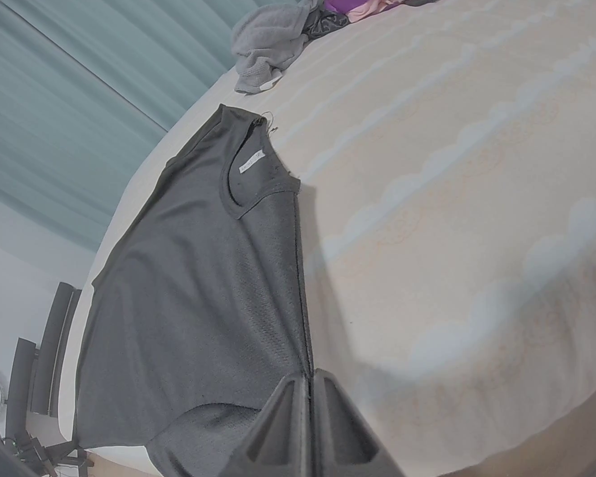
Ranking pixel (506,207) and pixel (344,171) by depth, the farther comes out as pixel (344,171).
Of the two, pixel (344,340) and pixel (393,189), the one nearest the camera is pixel (344,340).
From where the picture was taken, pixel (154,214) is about fifteen inches away.
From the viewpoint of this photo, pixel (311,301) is five inches away.
